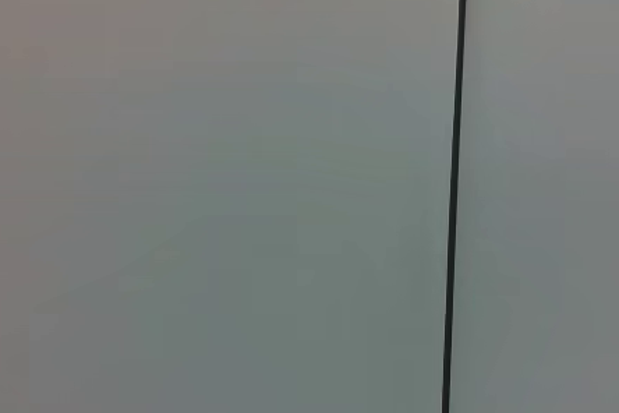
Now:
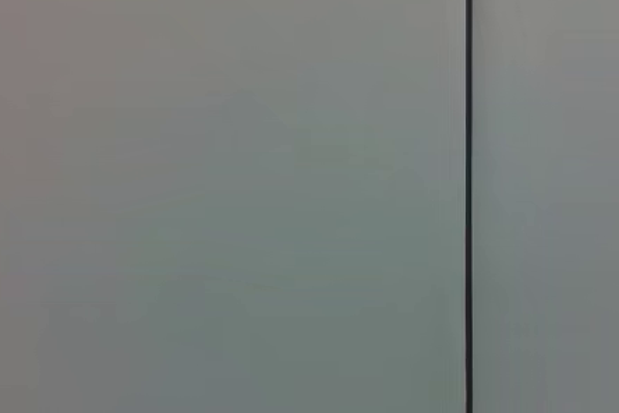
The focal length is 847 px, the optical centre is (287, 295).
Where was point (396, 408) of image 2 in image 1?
[367, 314]
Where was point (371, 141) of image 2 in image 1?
[352, 18]
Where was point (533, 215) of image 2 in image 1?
[527, 107]
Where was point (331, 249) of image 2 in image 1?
[302, 137]
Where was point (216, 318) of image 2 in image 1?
[173, 211]
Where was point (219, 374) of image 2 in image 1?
[175, 272]
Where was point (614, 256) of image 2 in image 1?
[612, 154]
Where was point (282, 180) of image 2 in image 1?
[251, 58]
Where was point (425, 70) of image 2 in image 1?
out of view
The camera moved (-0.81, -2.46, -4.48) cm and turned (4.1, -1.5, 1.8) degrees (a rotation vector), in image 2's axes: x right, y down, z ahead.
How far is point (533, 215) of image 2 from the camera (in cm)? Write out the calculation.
Match in image 1: (527, 107)
Lens distortion: small
With the camera's turn undone = (527, 107) rotated by (-4.1, 1.5, -1.8) degrees = (543, 161)
Disparity in y = 161 - 215 = -54 px
Pixels from centre = 161 - 295 = -134 px
Depth = (focal length * move down - pixels from centre * move ahead) / disparity = (847 * (-2.46) - (-134) * (-4.48)) / (-54) = (-2083.62 - 600.32) / (-54) = -2683.94 / (-54) = 49.7 cm
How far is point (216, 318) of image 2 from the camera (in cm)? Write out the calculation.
Match in image 1: (173, 211)
Lens distortion: small
With the camera's turn undone = (173, 211) rotated by (-4.1, 1.5, -1.8) degrees = (194, 275)
Disparity in y = 275 - 318 = -43 px
Pixels from centre = 275 - 295 = -20 px
Depth = (focal length * move down - pixels from centre * move ahead) / disparity = (847 * (-2.46) - (-20) * (-4.48)) / (-43) = (-2083.62 - 89.6) / (-43) = -2173.22 / (-43) = 50.5 cm
